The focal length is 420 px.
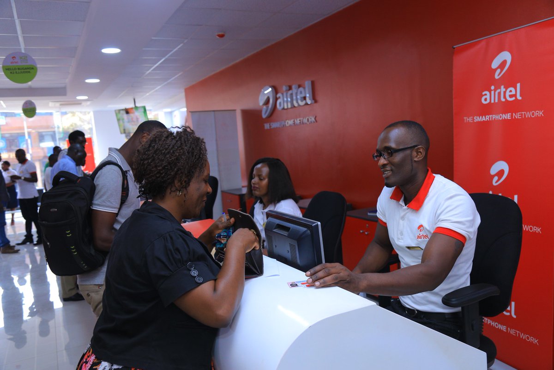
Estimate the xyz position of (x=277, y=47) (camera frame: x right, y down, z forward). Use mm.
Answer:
(3, -1971, 5977)

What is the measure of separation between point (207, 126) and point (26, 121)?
30.8 feet

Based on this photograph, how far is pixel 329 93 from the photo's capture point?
501 cm

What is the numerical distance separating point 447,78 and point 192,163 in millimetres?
2850

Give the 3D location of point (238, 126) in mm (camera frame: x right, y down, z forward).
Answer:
(-697, -1055, 7500)

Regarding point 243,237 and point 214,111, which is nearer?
point 243,237

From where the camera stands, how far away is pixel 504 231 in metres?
1.92

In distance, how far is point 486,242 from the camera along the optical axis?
1.96 m

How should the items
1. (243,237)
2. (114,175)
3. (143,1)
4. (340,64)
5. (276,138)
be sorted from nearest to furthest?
1. (243,237)
2. (114,175)
3. (143,1)
4. (340,64)
5. (276,138)

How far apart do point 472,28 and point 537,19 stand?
0.53m

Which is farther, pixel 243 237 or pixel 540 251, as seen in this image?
pixel 540 251

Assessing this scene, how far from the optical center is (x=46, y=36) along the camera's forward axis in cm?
516

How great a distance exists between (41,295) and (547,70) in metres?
5.49

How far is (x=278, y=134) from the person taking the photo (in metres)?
6.30

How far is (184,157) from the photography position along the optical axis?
1.34m

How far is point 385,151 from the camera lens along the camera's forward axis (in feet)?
6.41

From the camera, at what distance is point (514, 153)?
2.65 meters

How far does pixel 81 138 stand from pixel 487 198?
5193mm

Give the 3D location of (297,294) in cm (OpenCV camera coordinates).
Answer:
(7, 35, 132)

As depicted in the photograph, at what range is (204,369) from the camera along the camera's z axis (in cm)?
133

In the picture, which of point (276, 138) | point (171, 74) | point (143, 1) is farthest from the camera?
point (171, 74)

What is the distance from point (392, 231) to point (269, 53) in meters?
4.73

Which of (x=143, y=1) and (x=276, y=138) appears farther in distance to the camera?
(x=276, y=138)
